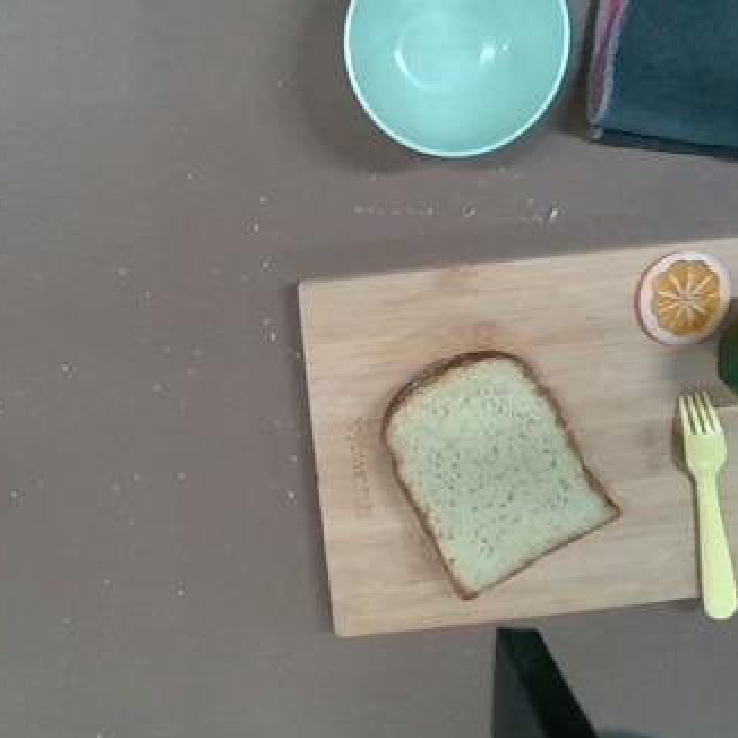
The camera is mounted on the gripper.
in gripper-cam coordinates, is the wooden cutting board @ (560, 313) an up move or a down move?
A) up
B) down
A
Which way, and how far, should the hand shift sideways to be centered on the wooden cutting board?
A) left: 6.8 in
B) right: 6.8 in
B
By how much should the gripper move forward to bring its tips level with the wooden cutting board?
A) 49.6 in
B) 14.7 in
C) 27.0 in
B
